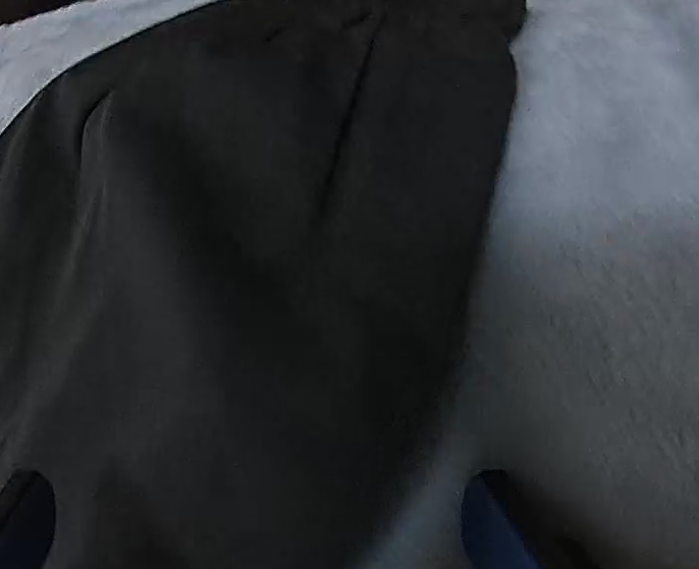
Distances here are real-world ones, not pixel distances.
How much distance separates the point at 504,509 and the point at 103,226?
116 mm

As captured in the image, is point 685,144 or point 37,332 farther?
point 37,332

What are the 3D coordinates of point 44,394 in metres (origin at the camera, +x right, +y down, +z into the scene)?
(-0.076, 0.028, 0.136)

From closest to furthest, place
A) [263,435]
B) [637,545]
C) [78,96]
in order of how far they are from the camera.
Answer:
[637,545], [263,435], [78,96]

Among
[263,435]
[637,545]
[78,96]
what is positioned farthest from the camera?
[78,96]

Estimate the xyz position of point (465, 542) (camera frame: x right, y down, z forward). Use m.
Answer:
(0.022, 0.045, 0.099)

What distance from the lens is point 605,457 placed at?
101mm

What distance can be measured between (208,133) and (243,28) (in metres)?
0.041

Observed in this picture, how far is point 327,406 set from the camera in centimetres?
11.4

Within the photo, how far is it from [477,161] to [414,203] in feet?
0.058

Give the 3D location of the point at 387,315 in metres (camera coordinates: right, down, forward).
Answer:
(0.008, 0.006, 0.120)

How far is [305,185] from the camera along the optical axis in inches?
5.28

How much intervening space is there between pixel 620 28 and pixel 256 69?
0.096 m

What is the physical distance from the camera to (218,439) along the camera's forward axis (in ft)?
0.374

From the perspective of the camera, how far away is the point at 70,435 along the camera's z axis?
0.415 feet

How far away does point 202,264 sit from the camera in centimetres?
12.8

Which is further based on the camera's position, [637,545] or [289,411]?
[289,411]

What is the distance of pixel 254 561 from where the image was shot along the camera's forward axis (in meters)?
0.106

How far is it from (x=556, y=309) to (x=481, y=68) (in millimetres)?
61

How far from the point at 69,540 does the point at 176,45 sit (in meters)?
0.140

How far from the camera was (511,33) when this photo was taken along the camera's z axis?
14.3 centimetres

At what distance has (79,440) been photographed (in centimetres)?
12.5

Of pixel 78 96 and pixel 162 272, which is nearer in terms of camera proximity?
pixel 162 272
